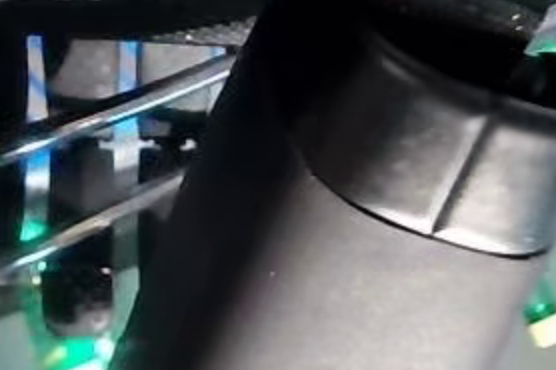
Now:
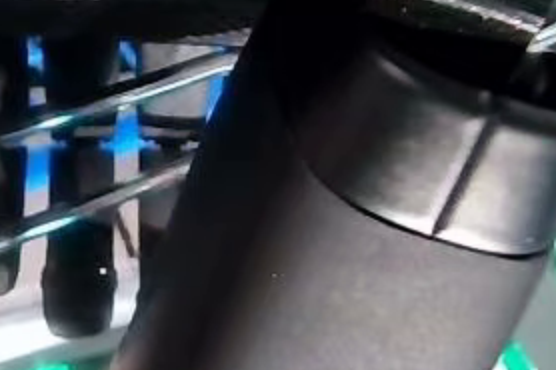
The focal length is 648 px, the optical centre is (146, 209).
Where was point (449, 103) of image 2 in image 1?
on the gripper
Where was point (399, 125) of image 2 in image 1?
on the gripper
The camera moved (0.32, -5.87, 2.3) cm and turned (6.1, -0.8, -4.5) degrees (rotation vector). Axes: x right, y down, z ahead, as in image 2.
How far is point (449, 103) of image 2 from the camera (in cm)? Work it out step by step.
In image 1: it moves with the camera, so can't triangulate
Depth ≈ 7.5 cm
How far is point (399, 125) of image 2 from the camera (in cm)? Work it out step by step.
In image 1: it moves with the camera, so can't triangulate
Depth ≈ 7.6 cm
